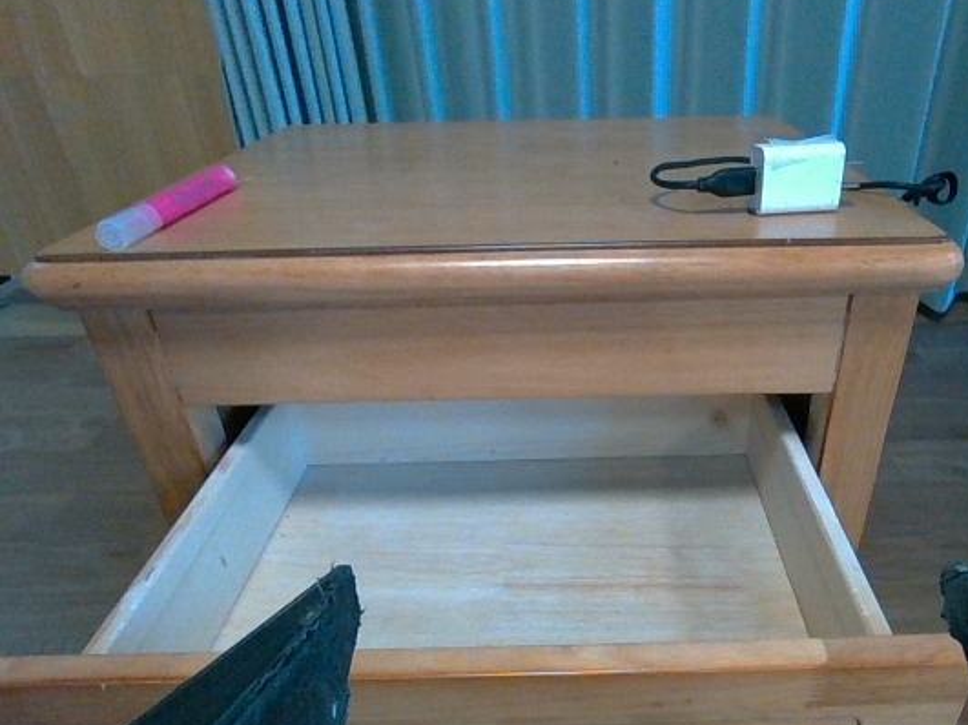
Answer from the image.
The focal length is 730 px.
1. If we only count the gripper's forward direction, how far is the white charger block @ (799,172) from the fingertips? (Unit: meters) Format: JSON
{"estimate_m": 0.342}
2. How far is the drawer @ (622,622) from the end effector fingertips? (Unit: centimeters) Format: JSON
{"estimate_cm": 33.5}
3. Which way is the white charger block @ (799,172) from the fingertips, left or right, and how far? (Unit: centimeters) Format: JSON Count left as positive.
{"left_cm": -11.0}
